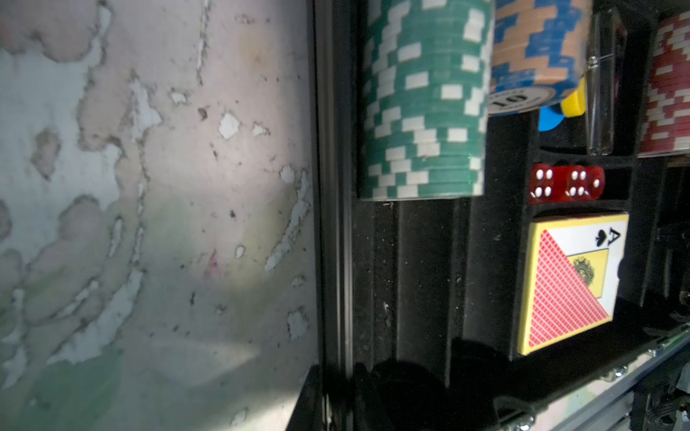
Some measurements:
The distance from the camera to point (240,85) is 8 cm.
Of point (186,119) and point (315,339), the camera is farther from point (315,339).
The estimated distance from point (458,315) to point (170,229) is 13 cm.
